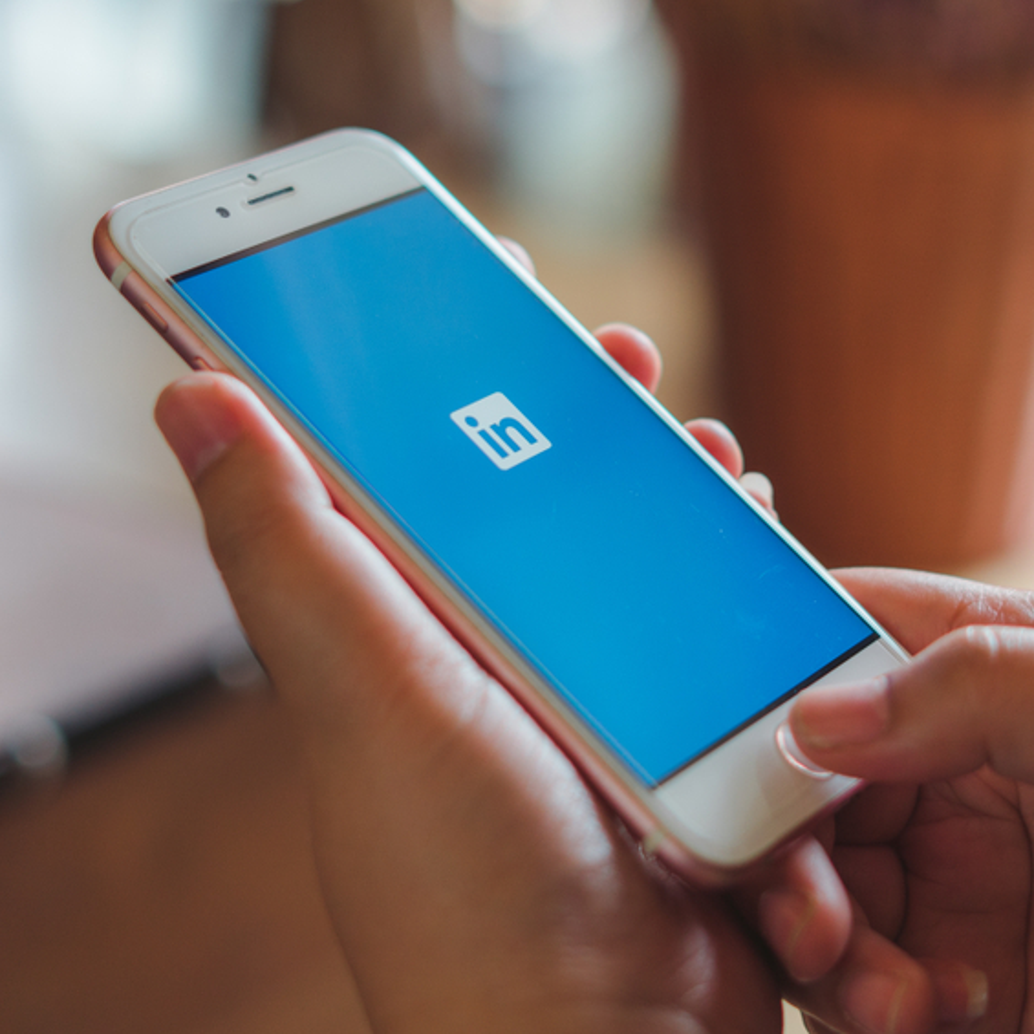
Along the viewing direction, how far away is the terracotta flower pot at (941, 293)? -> It's 55.9 centimeters away.
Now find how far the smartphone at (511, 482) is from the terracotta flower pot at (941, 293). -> approx 29.4 centimeters
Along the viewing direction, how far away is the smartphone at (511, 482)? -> Roughly 29.0 centimeters.
